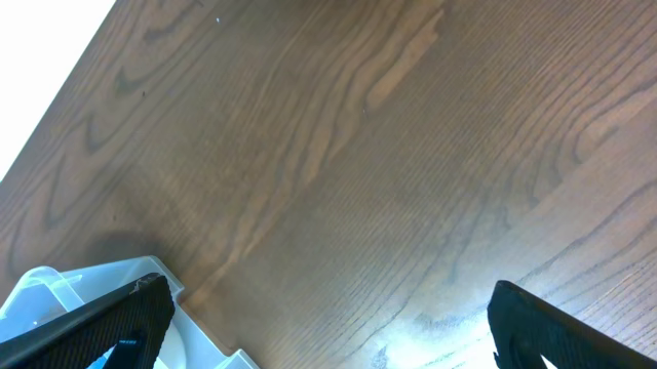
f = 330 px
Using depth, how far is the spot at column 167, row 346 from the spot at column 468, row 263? I get 36.5 centimetres.
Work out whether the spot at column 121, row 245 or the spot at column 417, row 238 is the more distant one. The spot at column 121, row 245, I'd say.
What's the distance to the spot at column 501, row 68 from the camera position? Somewhere near 31.8 centimetres.
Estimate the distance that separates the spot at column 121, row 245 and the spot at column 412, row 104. approx 41.0 centimetres
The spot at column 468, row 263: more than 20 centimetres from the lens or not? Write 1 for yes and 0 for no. 1
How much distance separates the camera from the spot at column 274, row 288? About 38.8 centimetres.
